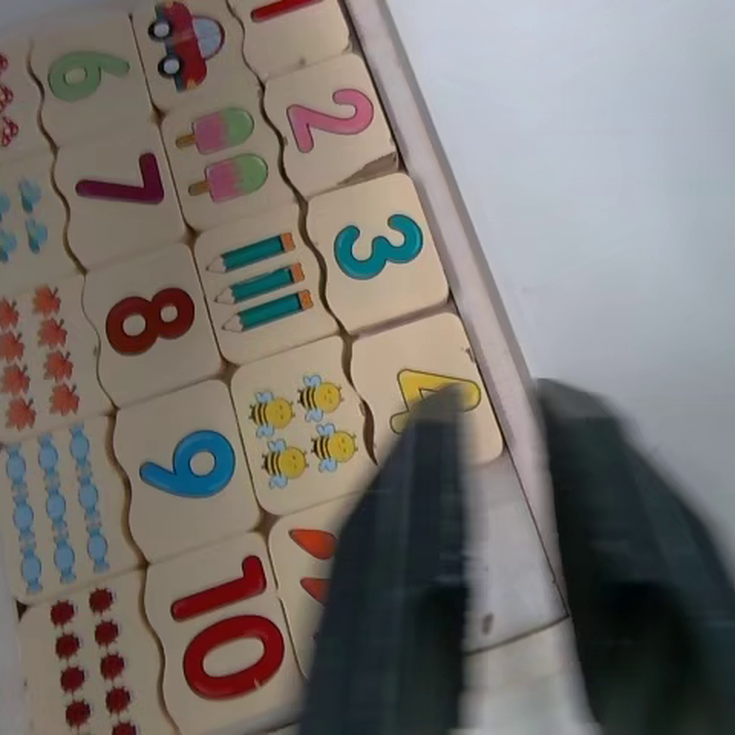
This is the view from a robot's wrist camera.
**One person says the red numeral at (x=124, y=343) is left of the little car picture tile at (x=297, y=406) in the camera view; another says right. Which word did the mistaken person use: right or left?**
Right

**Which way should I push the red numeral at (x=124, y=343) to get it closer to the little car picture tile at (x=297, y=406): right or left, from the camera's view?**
Right

